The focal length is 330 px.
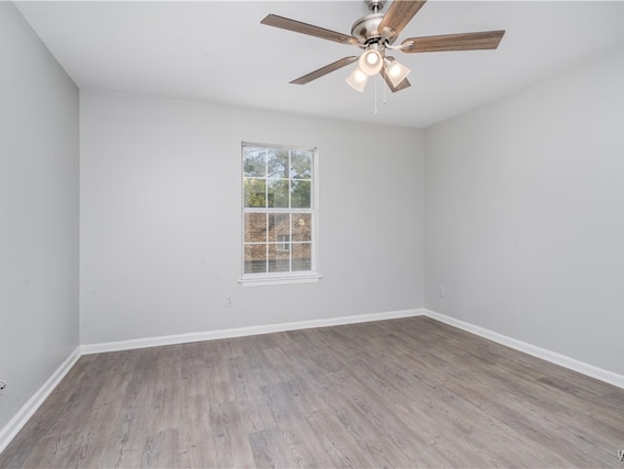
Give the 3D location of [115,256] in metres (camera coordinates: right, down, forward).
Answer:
(-1.98, 0.22, 3.41)

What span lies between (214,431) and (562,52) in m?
3.68

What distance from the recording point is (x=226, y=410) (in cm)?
228

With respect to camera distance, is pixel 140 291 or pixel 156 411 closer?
pixel 156 411

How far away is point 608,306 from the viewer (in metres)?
2.61

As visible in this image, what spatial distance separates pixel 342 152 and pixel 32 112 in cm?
302

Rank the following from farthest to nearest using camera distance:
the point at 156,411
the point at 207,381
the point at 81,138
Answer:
the point at 81,138 > the point at 207,381 > the point at 156,411

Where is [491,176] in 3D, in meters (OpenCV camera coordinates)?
(1.97, -0.64, 3.63)

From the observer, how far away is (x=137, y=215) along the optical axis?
348 centimetres

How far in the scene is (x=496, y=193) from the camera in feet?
11.8

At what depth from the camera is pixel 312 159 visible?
424 centimetres

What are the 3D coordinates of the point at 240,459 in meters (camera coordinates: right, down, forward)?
(-0.38, 1.20, 1.79)

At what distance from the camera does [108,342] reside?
11.1 feet

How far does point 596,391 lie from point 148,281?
4.02 metres

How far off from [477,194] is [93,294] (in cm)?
423

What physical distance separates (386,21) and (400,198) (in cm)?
307

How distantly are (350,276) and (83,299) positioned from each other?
291cm

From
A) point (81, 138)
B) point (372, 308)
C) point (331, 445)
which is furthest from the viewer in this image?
point (372, 308)

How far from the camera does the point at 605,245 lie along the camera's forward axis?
262cm

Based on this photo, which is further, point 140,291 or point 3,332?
point 140,291

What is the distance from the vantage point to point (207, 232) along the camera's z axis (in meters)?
3.71

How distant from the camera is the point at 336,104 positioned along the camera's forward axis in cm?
370

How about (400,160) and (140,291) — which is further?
(400,160)
